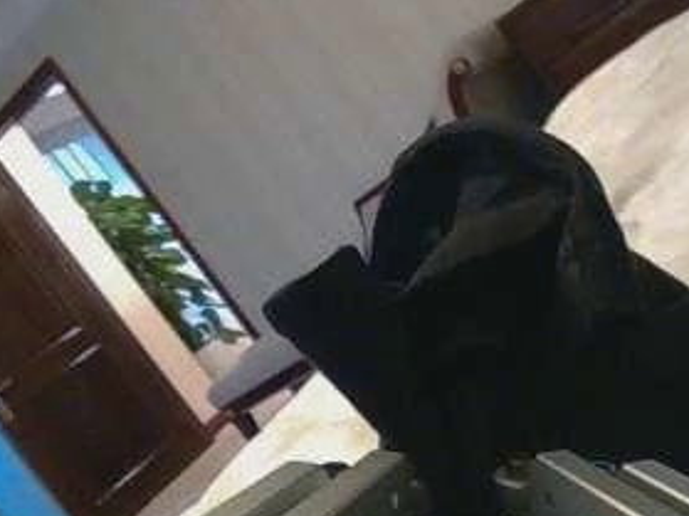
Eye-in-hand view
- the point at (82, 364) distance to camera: 17.0 feet
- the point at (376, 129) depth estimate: 13.5 feet
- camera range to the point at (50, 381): 16.5 feet
